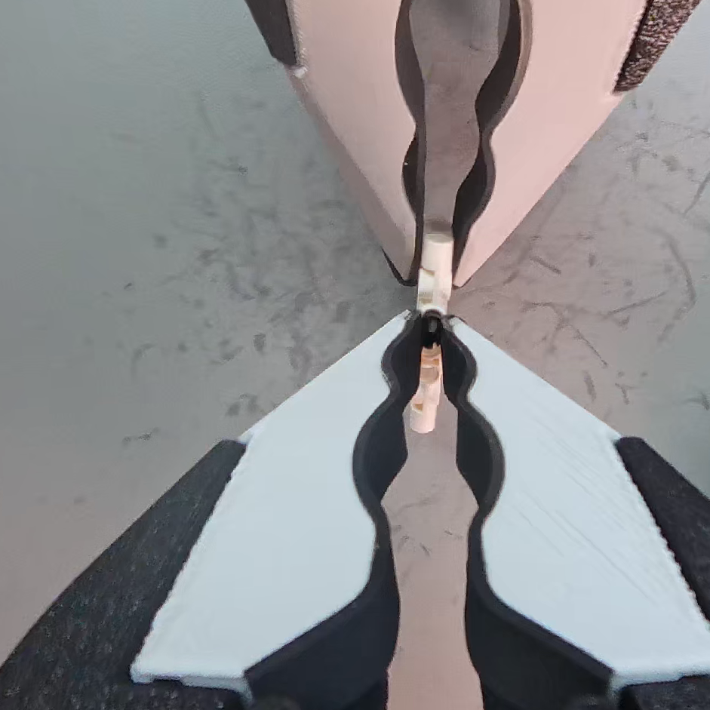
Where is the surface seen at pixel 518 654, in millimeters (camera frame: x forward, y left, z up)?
(67, -20, -35)

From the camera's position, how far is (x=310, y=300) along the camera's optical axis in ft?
0.624

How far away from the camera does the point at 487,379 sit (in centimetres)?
10.8

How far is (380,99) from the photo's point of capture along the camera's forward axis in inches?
4.66

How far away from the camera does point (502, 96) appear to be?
0.116 meters

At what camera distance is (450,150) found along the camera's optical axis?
179 mm

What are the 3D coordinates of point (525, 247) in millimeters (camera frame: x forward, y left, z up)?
(181, -54, 33)

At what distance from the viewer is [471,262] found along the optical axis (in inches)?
5.90

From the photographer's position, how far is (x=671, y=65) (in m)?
0.168

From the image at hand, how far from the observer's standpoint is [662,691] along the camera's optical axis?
0.185 ft

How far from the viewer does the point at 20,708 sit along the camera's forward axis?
0.210 ft
